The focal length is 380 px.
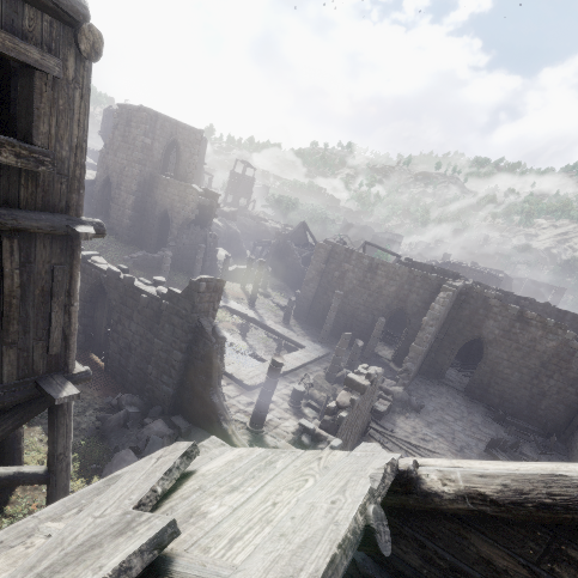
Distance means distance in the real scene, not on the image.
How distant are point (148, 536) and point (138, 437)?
35.6ft

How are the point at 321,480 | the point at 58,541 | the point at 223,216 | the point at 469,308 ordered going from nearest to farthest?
the point at 58,541
the point at 321,480
the point at 469,308
the point at 223,216

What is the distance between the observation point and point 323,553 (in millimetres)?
1767

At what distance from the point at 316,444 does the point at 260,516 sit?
9.19 metres

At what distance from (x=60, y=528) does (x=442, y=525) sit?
2.99 m

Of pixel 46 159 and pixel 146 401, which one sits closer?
pixel 46 159

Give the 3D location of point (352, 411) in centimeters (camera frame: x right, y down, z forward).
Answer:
(211, 418, 1287)

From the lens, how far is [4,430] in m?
5.80

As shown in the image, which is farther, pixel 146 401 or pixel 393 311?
pixel 393 311

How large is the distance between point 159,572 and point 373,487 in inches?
56.1

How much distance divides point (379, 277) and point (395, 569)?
27.0m

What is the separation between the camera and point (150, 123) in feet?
100

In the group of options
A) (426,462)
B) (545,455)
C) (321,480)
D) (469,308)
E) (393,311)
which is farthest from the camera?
(393,311)

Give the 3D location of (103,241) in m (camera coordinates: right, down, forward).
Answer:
(-14.28, -3.59, 28.65)

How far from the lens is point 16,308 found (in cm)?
544

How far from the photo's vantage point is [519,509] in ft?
8.92

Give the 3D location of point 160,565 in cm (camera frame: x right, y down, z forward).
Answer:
(-71, 154, 193)

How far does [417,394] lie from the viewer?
960 inches

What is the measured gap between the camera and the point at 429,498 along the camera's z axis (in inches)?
116

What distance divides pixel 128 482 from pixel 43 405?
15.2 ft

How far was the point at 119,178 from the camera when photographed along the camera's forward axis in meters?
32.4

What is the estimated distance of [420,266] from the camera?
123ft
